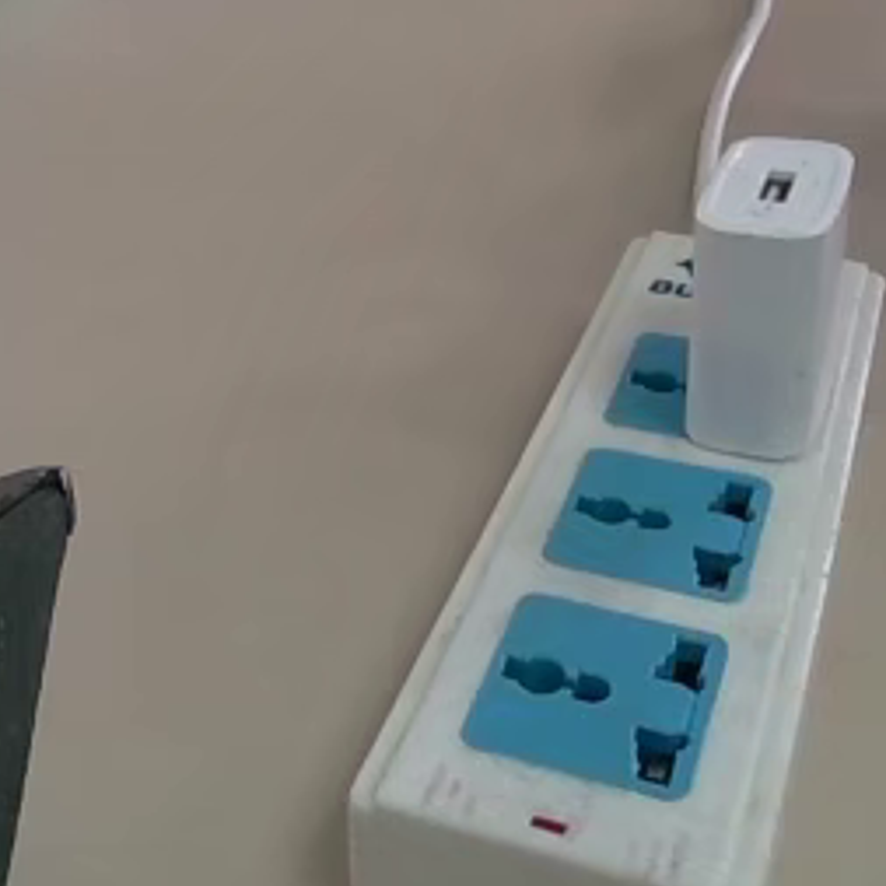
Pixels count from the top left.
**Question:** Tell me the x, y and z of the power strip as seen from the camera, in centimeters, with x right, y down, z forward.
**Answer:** 2.6, 5.0, 19.5

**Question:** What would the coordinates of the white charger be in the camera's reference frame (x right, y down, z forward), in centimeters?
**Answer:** 6.8, -4.0, 24.0

